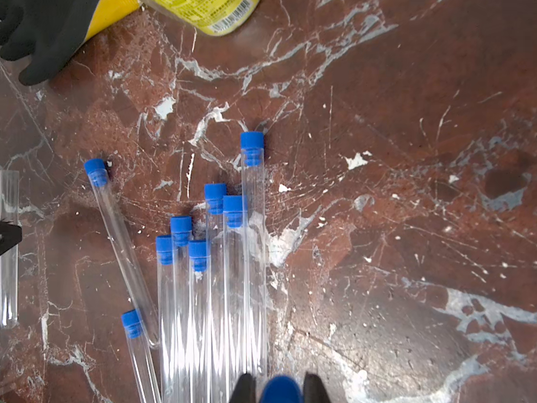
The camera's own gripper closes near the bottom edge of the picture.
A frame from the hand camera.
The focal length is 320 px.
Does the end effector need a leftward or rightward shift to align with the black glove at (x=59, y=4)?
Left.
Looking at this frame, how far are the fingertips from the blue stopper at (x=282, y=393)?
~11mm.
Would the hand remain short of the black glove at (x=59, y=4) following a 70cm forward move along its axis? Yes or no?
No.
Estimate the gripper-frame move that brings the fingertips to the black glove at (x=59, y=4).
Left 194mm, then up 107mm, then forward 262mm.
